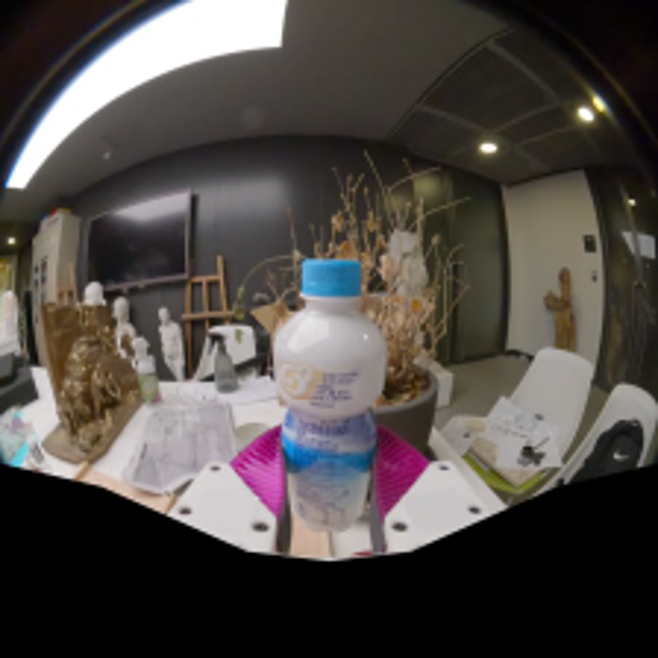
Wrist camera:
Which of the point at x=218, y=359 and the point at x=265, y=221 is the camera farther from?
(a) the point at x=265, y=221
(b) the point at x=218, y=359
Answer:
a
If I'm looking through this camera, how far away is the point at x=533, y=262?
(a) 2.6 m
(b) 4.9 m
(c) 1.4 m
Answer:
a
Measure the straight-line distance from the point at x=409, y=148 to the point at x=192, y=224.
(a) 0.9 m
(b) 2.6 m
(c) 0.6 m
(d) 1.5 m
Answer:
b
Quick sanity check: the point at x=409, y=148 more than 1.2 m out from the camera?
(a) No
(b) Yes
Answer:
b
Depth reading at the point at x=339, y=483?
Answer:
0.1 m
